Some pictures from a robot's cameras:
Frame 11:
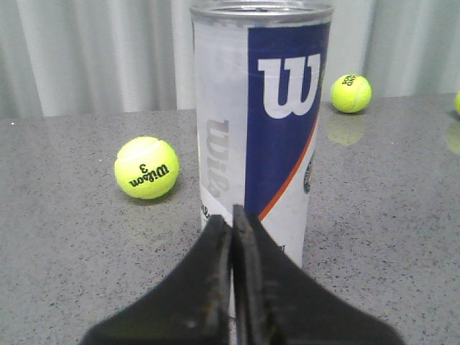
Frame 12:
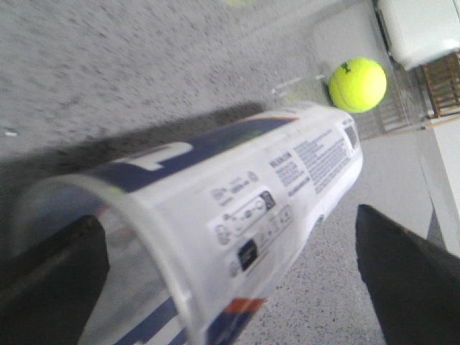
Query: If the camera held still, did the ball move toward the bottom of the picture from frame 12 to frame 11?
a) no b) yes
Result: b) yes
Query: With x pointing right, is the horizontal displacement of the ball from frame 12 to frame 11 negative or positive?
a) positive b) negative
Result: b) negative
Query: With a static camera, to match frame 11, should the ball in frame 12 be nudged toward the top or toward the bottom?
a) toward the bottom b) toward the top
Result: a) toward the bottom
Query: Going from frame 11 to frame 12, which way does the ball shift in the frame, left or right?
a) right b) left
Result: a) right
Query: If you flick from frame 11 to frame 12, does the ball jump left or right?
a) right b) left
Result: a) right
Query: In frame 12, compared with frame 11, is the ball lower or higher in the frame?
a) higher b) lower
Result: a) higher
